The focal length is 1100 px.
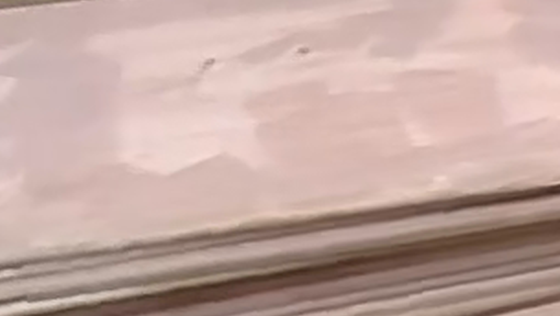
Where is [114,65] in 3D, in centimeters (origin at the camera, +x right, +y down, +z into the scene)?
(-16.7, -9.3, 112.2)

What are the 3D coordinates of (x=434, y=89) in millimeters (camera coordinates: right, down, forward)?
(148, -66, 1064)

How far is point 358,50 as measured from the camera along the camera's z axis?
3.632 ft

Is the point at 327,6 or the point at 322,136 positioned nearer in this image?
the point at 322,136

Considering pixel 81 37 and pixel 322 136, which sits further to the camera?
pixel 81 37

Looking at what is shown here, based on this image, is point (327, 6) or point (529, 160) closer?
point (529, 160)

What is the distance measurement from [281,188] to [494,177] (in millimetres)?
185

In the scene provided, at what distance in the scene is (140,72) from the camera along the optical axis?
1.114 meters

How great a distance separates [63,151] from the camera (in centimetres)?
101.4

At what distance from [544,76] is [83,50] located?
46.5 centimetres

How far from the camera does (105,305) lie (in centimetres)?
94.4

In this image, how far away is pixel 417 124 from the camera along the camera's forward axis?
1012mm

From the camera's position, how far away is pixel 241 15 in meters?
1.154

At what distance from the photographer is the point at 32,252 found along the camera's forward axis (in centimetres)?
89.5

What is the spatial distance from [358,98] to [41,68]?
322 mm

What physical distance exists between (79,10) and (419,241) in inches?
17.83

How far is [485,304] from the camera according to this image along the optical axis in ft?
3.477

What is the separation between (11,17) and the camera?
3.859 feet

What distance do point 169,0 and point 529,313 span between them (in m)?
0.495

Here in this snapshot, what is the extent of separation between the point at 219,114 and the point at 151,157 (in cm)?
8.4

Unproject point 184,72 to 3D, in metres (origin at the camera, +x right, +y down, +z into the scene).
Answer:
(-0.095, -0.085, 1.107)
